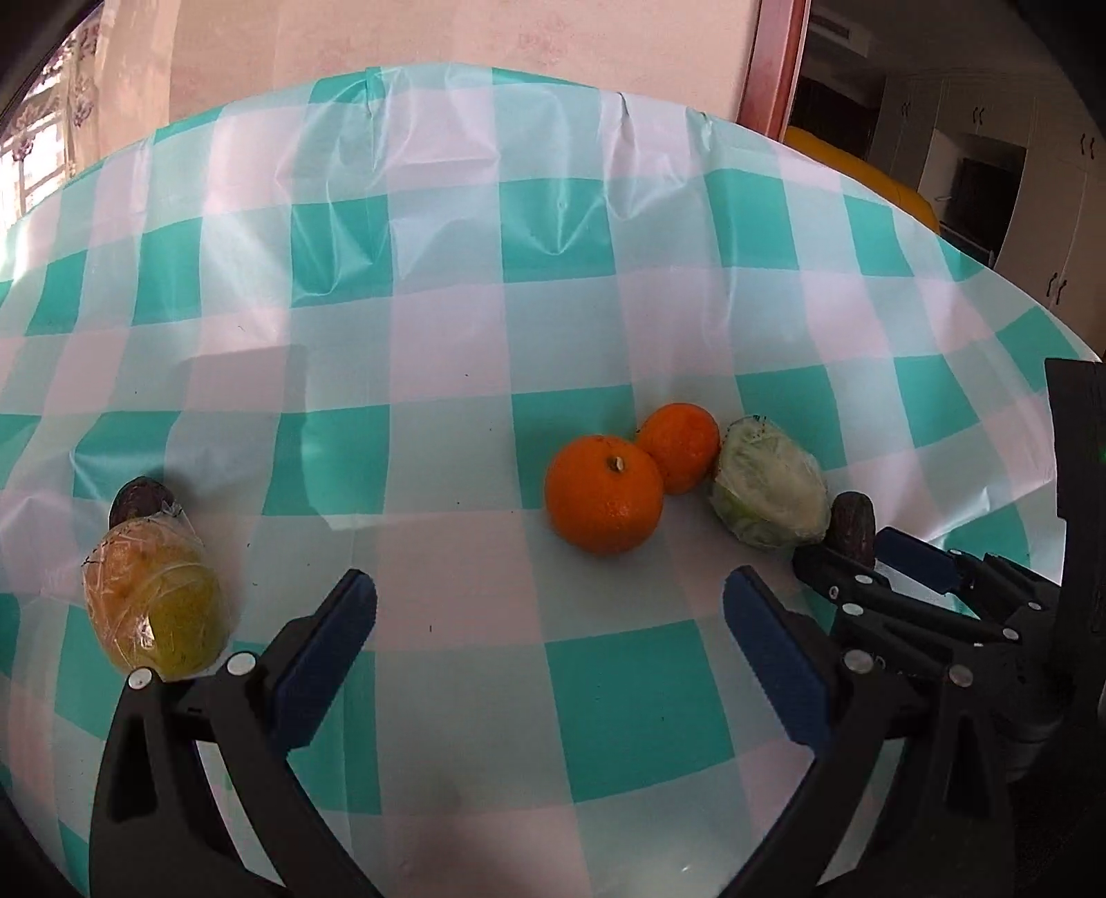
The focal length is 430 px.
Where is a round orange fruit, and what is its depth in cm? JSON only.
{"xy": [605, 490], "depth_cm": 14.3}
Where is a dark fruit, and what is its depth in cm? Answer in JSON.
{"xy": [850, 535], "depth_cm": 14.8}
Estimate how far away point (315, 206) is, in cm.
16.3
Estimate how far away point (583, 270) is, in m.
0.199
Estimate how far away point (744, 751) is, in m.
0.109
